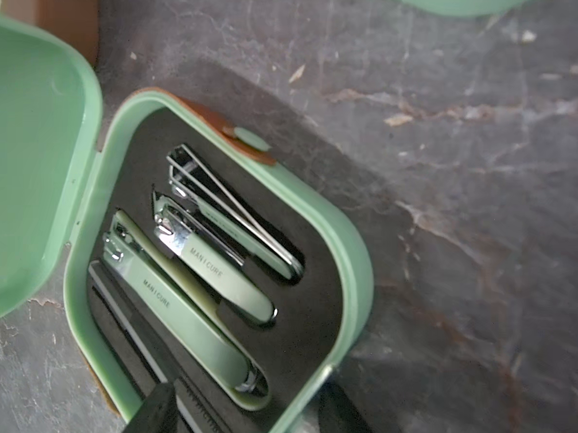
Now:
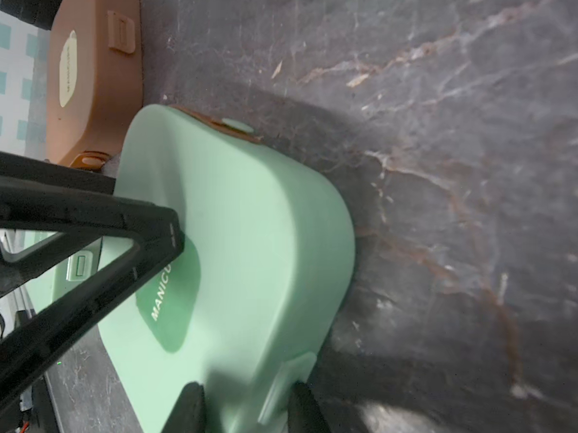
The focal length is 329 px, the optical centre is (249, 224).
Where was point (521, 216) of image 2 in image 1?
[548, 307]
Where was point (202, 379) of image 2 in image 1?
moved
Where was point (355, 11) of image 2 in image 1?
[407, 37]
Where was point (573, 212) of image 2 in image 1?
out of view
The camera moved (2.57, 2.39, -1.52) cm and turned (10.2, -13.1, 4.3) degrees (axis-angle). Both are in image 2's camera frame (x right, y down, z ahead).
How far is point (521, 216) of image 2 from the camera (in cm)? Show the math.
In image 1: (548, 307)
Lens distortion: small
Without the rotation = (548, 307) rotated by (-10.2, 13.1, -4.3) degrees = (769, 376)
Disparity in x = 769 - 521 = 248 px
Pixels from centre = 769 - 249 = 520 px
Depth = (focal length · move right - pixels from centre · move ahead) / disparity = (329 · 2.57 - 520 · (-1.52)) / 248 = (845.53 - (-790.4)) / 248 = 1635.93 / 248 = 6.6 cm
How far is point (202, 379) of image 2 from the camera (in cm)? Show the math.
In image 1: it moved, so can't triangulate
Depth by eye ≈ 10.1 cm
